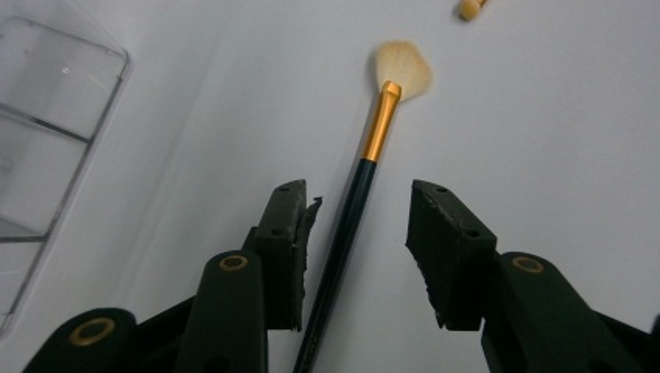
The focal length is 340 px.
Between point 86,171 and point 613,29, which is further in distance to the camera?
point 613,29

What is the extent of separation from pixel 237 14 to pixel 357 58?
2.26 inches

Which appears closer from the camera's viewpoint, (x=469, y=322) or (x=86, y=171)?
(x=469, y=322)

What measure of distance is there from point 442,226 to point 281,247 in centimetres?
3.8

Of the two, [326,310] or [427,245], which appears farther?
[326,310]

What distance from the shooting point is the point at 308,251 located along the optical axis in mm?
137

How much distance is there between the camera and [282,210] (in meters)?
0.085

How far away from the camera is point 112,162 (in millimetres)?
139

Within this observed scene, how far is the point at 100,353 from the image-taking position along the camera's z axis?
50mm

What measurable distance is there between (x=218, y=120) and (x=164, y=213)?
0.045 meters

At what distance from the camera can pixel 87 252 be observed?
133 mm

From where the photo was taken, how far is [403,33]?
15.3 centimetres

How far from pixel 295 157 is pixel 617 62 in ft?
0.511

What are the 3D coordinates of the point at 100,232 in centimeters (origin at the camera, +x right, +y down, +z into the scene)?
(-9.2, 1.9, 13.5)

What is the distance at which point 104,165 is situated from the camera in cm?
13.8

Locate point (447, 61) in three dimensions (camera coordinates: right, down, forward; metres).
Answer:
(0.054, -0.056, 0.152)

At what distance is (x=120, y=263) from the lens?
133 mm
